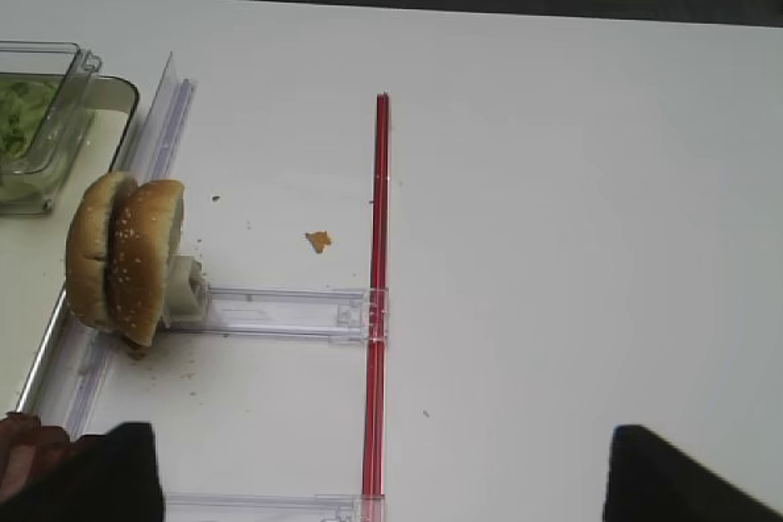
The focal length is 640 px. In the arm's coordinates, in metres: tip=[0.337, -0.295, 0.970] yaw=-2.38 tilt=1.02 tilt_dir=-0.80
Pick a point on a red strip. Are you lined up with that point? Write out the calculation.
Red strip: at (376, 351)
Where the gripper would land, going straight down: below the image
Offset right in the image ≈ -0.004 m
Offset up in the image ≈ 0.163 m
Image right, in the arm's axes = (cos(yaw), sin(yaw)) = (cos(-2.38), sin(-2.38)) = (-0.724, -0.690)
Image up, in the arm's axes = (-sin(yaw), cos(yaw)) = (0.690, -0.724)
Move = offset right · image right + offset up · image up = -0.004 · (-0.724, -0.690) + 0.163 · (0.690, -0.724) = (0.115, -0.115) m
New position = tip + move = (0.337, -0.295) + (0.115, -0.115) = (0.452, -0.410) m
Distance to move = √(0.115² + (-0.115)²) = 0.163 m
Lined up (within 0.02 m)? 0.163 ≥ 0.02, so no
